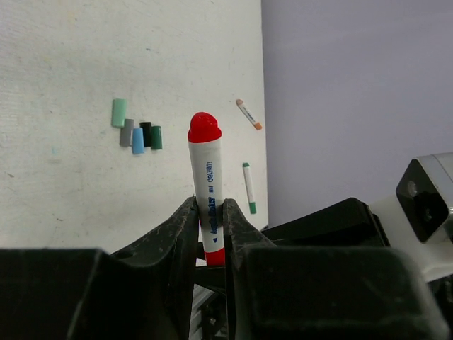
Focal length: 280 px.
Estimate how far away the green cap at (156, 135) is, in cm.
33.8
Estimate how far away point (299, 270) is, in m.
0.032
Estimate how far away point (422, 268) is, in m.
0.159
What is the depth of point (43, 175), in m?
0.241
